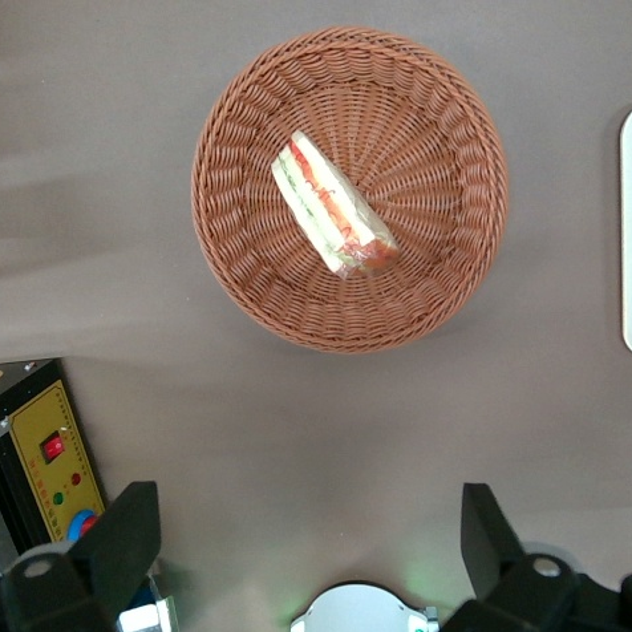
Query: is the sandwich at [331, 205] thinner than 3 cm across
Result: No.
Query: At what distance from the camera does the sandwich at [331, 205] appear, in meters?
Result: 0.433 m.
